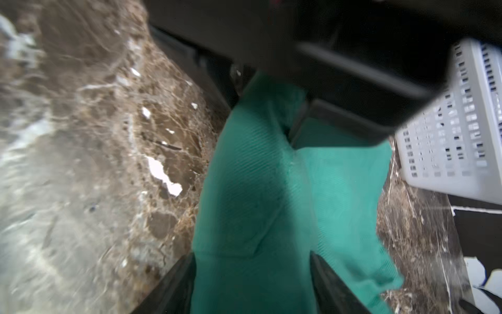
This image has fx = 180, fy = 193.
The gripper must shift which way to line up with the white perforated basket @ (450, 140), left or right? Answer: right
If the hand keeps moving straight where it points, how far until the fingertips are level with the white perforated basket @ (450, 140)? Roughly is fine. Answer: 16 cm
